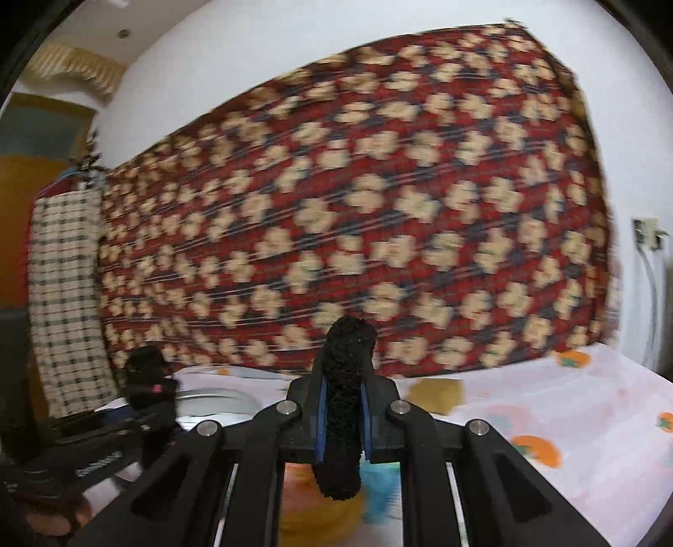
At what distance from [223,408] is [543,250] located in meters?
0.699

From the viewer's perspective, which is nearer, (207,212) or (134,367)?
(134,367)

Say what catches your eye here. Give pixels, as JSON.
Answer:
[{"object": "black wristband", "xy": [345, 404]}]

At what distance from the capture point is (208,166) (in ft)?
1.905

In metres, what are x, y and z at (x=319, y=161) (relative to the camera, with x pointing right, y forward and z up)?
(-0.040, 0.486, 0.266)

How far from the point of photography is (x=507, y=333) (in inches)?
17.99

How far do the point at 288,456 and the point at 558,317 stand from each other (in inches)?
24.32

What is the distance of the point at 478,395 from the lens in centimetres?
38.3

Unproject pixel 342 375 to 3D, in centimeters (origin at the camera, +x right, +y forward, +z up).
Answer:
(0.1, 10.2, -3.5)

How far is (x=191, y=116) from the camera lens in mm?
566

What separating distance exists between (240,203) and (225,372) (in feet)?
1.455

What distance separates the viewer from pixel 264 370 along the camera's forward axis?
0.594m

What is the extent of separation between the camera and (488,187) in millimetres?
413

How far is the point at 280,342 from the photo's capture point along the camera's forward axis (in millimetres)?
561

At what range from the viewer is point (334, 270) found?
507mm

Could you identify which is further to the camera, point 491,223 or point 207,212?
point 207,212

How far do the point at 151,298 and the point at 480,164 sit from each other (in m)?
0.974

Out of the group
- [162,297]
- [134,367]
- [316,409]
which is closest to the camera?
[316,409]
